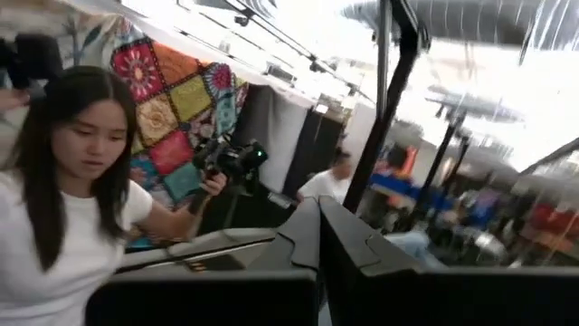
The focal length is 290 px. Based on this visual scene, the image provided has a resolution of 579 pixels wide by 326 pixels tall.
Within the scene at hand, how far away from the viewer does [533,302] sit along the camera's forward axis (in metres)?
0.035

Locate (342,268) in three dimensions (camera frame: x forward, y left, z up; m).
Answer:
(0.073, -0.013, -0.026)

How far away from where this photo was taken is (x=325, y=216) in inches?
3.39

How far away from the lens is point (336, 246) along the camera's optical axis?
0.075m

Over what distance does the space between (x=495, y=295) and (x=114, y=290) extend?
0.045m

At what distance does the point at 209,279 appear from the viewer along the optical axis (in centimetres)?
3.5

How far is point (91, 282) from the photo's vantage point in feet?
2.053

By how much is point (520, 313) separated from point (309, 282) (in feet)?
0.086

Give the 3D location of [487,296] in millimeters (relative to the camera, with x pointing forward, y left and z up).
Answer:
(35, -24, -16)

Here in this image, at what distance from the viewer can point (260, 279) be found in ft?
0.116

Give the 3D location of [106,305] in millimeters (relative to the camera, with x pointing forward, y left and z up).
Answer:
(35, 22, -17)

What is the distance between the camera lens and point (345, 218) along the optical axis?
0.084m

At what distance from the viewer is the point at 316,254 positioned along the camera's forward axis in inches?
2.56

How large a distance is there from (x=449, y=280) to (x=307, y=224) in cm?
4.8

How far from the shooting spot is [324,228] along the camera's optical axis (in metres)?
0.086
